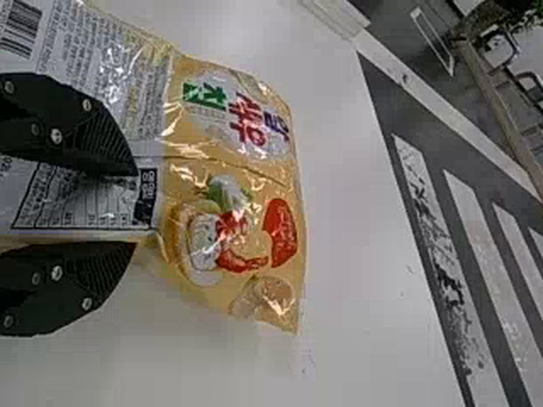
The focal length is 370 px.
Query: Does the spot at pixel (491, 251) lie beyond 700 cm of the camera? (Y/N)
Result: N
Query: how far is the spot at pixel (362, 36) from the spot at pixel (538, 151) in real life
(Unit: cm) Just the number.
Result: 447.8
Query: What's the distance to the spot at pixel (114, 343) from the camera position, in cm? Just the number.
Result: 18.9
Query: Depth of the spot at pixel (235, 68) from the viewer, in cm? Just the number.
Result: 38.4
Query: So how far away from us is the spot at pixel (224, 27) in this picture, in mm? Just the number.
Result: 407
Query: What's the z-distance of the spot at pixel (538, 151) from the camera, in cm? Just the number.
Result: 617.7
